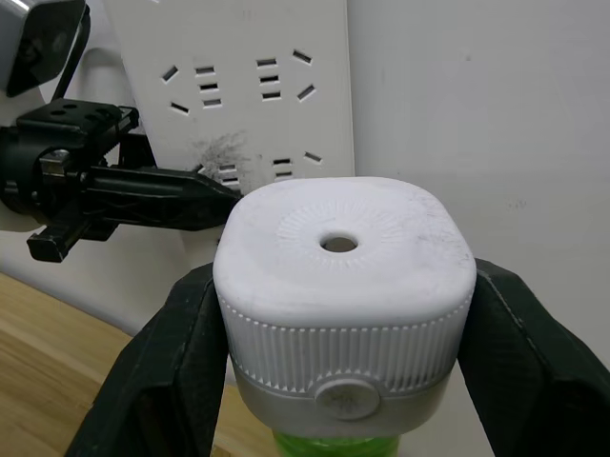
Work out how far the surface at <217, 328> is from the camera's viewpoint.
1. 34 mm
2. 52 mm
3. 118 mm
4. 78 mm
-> 4.
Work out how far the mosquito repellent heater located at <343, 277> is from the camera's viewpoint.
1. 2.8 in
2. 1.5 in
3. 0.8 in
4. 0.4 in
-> 1.
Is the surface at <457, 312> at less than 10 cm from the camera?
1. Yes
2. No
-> 1.
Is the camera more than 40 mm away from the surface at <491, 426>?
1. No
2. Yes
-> 2.
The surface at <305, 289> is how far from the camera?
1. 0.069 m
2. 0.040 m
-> 1.
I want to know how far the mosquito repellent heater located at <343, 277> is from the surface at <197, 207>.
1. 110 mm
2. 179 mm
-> 1.
